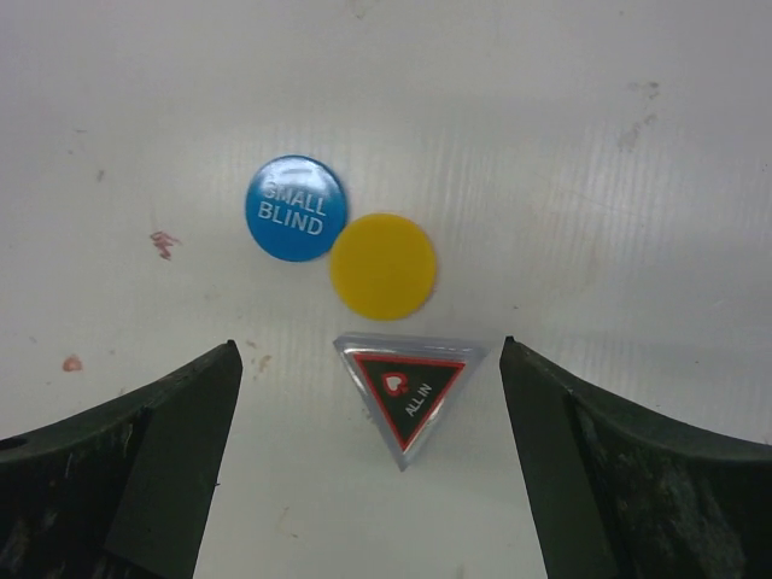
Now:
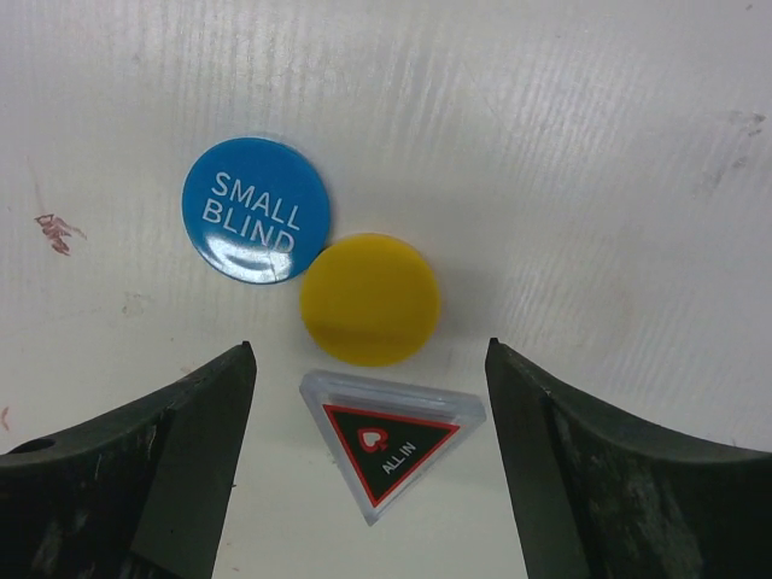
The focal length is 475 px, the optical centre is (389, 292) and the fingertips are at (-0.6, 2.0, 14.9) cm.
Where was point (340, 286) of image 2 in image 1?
[358, 255]
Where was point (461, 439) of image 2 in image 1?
[469, 375]
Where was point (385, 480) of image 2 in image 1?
[410, 423]
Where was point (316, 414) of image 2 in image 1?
[349, 363]
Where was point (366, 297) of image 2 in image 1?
[378, 262]
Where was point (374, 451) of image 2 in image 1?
[397, 395]
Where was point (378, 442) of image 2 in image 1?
[399, 385]
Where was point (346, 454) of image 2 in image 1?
[376, 399]
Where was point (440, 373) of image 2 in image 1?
[445, 322]
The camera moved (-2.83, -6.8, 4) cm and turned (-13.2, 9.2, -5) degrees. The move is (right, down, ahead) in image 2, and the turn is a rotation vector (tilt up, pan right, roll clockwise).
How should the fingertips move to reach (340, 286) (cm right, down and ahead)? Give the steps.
In image 1: (358, 255)
Lens distortion: small
With the camera's turn undone = (358, 255) rotated by (13.2, -9.2, 5) degrees = (285, 132)
Parallax in y = 132 − 286 = -154 px
Pixels from centre = 132 − 292 = -160 px
Depth = (focal length × move down − pixels from centre × move ahead) / parallax = (475 × (-6.8) − (-160) × 4) / (-154) = (-3230 − (-640)) / (-154) = -2590 / (-154) = 16.8 cm
Right of the camera = (x − centre x) × depth / focal length = (340 − 389) × 16.8 / 475 = -1.7 cm
Down from the camera = (y − centre y) × depth / focal length = (286 − 292) × 16.8 / 475 = -0.2 cm
Offset = (right, down, depth) − fingertips = (-1.7, -0.2, 16.8) − (-0.6, 2.0, 14.9) = (-1.1, -2.2, 1.9) cm
Would the fingertips close on that exact spot? no
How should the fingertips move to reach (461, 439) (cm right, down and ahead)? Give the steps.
In image 1: (469, 375)
Lens distortion: small
With the camera's turn undone = (469, 375) rotated by (13.2, -9.2, 5) degrees = (389, 267)
Parallax in y = 267 − 439 = -172 px
Pixels from centre = 267 − 292 = -25 px
Depth = (focal length × move down − pixels from centre × move ahead) / parallax = (475 × (-6.8) − (-25) × 4) / (-172) = (-3230 − (-100)) / (-172) = -3130 / (-172) = 18.2 cm
Right of the camera = (x − centre x) × depth / focal length = (461 − 389) × 18.2 / 475 = 2.8 cm
Down from the camera = (y − centre y) × depth / focal length = (439 − 292) × 18.2 / 475 = 5.6 cm
Offset = (right, down, depth) − fingertips = (2.8, 5.6, 18.2) − (-0.6, 2.0, 14.9) = (3.4, 3.6, 3.3) cm
Would the fingertips close on that exact spot? no
